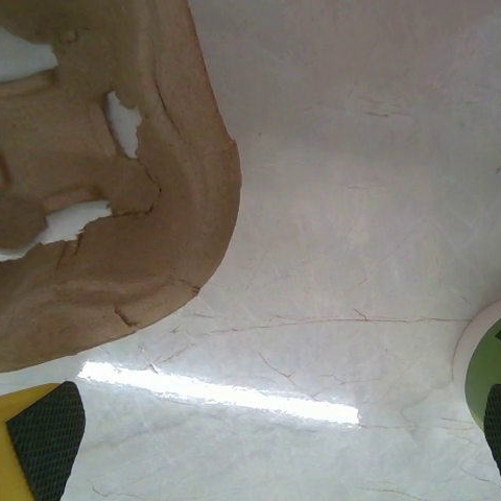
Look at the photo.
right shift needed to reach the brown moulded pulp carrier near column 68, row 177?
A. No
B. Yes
A.
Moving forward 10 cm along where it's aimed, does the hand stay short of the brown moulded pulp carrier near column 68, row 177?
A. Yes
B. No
B.
